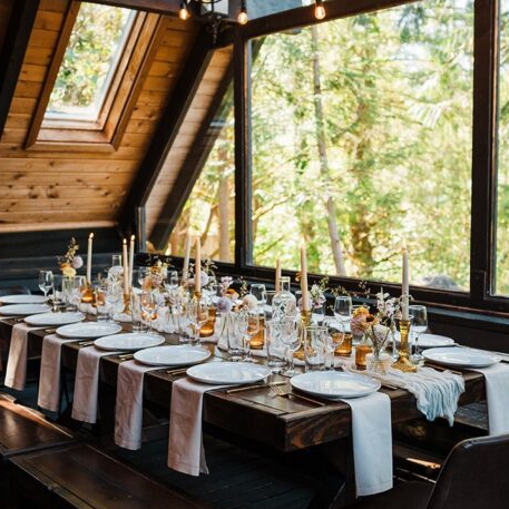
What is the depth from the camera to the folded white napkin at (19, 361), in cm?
328.5
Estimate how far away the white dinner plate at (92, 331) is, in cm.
320.3
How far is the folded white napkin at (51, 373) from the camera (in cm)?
306.4
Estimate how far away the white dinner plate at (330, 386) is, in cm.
233.8
